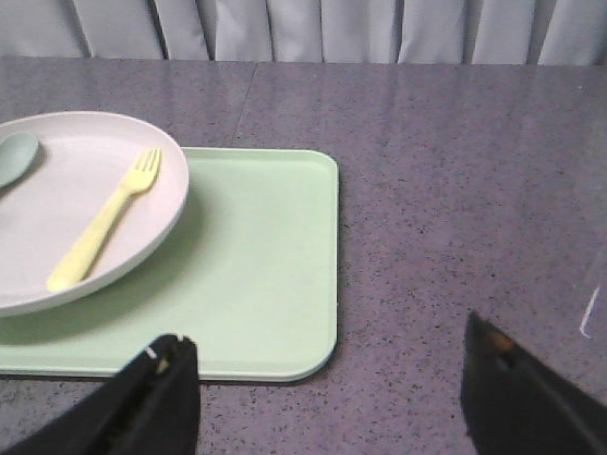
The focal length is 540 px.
- the surface at 292,26 compared to the surface at 366,146, nearer: the surface at 366,146
- the surface at 50,351 compared to the surface at 344,115, nearer: the surface at 50,351
- the surface at 260,453 compared to the surface at 179,223, nearer: the surface at 260,453
